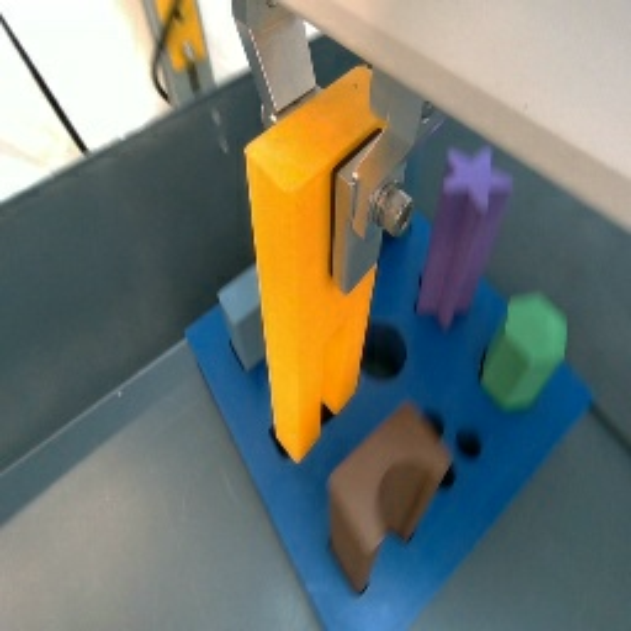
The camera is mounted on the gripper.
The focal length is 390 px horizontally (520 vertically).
Question: Which sits closer to the camera, point <260, 28> or point <516, 218>, in this frame? Use a full sentence.
Answer: Of point <260, 28> and point <516, 218>, nearest the camera position is point <260, 28>.

Question: What's the camera depth reading for point <40, 129>? Use a full sentence.
Answer: The distance from the camera to point <40, 129> comes out to 32.9 centimeters.

Question: Find the distance between point <573, 568> and the camera. Use a full sentence.
Answer: Point <573, 568> lies at roughly 27.8 centimeters from the camera.

Question: Is point <383, 134> nearer to the point the photo was taken from than point <38, 97>? Reply YES or NO.
Answer: YES

Question: Camera-to-point <62, 422> range? Use a full sentence.
Answer: Point <62, 422> has a depth from the camera of 34.5 centimeters.

Question: What is the distance between point <62, 422> and point <260, 28>, measured point to point? Use a full sentence.
Answer: The distance separating point <62, 422> and point <260, 28> is roughly 33.8 centimeters.

